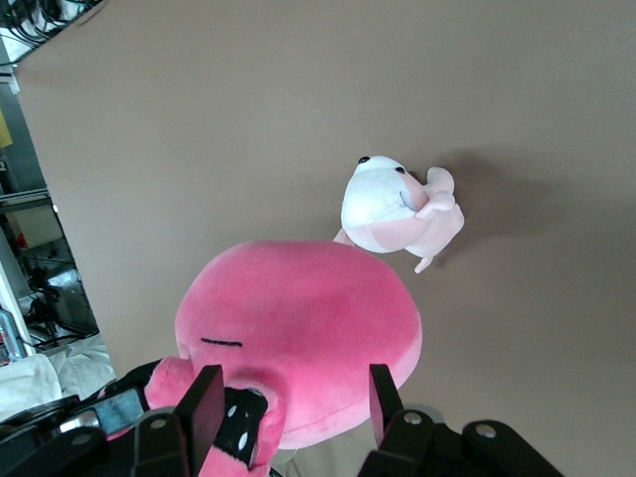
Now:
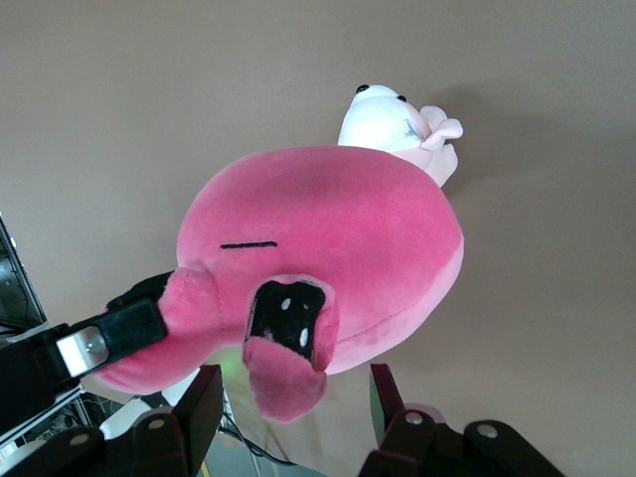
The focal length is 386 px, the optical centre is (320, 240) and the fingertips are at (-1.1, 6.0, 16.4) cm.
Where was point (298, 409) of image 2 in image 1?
out of view
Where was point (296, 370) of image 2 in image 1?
[231, 471]
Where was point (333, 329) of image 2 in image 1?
[277, 427]
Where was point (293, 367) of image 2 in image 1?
[228, 469]
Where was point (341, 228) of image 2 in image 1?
[295, 334]
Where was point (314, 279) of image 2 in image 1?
[260, 387]
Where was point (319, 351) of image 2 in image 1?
[262, 446]
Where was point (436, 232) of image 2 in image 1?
[387, 335]
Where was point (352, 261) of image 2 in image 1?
[301, 365]
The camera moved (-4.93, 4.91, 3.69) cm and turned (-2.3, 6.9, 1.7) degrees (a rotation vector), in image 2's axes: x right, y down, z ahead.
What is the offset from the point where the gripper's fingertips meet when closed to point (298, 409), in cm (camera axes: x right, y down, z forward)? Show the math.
Same point in image 1: out of view, so can't triangulate
Depth by eye ≈ 14.9 cm
Right of the camera = (x - centre x) × depth / focal length = (298 - 320) × 14.9 / 386 = -0.8 cm
Down from the camera = (y - centre y) × depth / focal length = (409 - 240) × 14.9 / 386 = 6.5 cm
From the fingertips = (right, down, depth) - fingertips = (-0.8, 6.5, 14.9) - (-1.1, 6.0, 16.4) = (0.3, 0.5, -1.5) cm
Between the fingers? yes
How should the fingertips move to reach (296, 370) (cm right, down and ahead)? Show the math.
Same point in image 1: (231, 471)
Lens distortion: small
Without the rotation = (231, 471) rotated by (2.3, -6.9, -1.7) degrees = (190, 461)
Parallax in x = 190 - 296 = -106 px
Pixels from centre = 190 - 320 = -130 px
Depth = (focal length × move right - pixels from centre × move ahead) / parallax = (386 × (-4.93) - (-130) × 3.69) / (-106) = (-1902.98 - (-479.7)) / (-106) = -1423.28 / (-106) = 13.4 cm
Right of the camera = (x - centre x) × depth / focal length = (296 - 320) × 13.4 / 386 = -0.8 cm
Down from the camera = (y - centre y) × depth / focal length = (370 - 240) × 13.4 / 386 = 4.5 cm
From the fingertips = (right, down, depth) - fingertips = (-0.8, 4.5, 13.4) - (-1.1, 6.0, 16.4) = (0.3, -1.5, -3.0) cm
Between the fingers? maybe
